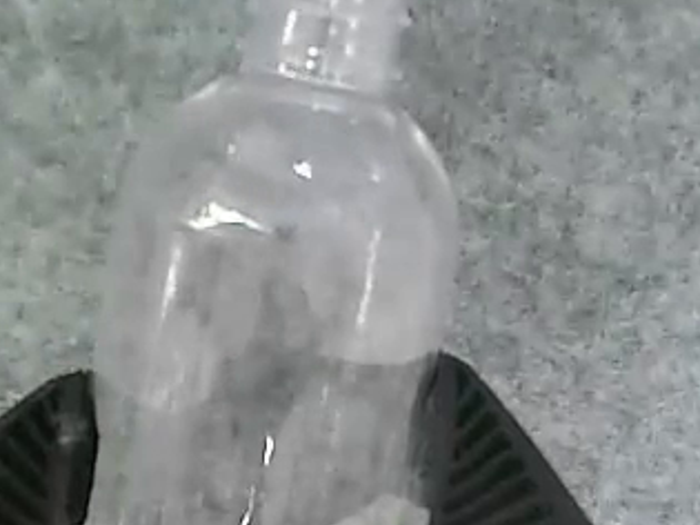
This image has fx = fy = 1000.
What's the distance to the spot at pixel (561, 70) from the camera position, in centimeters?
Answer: around 15.3 cm
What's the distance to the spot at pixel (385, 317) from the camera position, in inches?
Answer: around 5.4 in
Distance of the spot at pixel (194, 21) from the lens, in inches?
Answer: around 5.3 in
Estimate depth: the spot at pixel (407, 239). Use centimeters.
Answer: around 13.7 cm
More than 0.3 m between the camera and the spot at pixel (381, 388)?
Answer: no
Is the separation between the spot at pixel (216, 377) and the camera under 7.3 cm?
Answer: no
